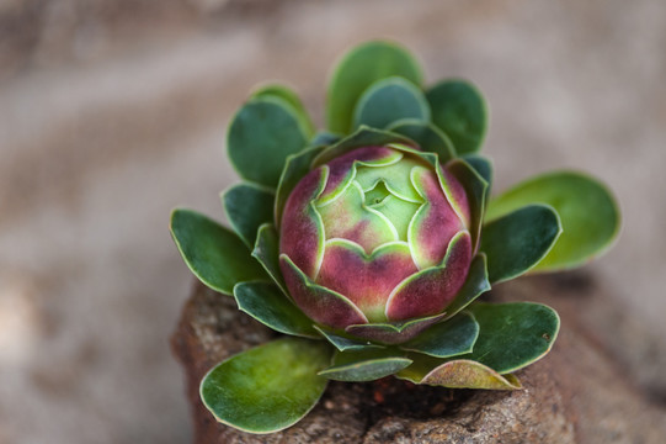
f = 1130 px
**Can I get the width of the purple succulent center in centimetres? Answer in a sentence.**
My estimate is 4.1 centimetres.

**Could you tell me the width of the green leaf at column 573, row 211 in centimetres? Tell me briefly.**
Looks like 2.6 centimetres.

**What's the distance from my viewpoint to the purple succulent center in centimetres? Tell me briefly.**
Looks like 23.7 centimetres.

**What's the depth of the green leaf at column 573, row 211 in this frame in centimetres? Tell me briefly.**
Depth: 28.4 centimetres.

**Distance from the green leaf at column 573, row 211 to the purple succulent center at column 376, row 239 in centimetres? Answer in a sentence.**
I get 7.0 centimetres.

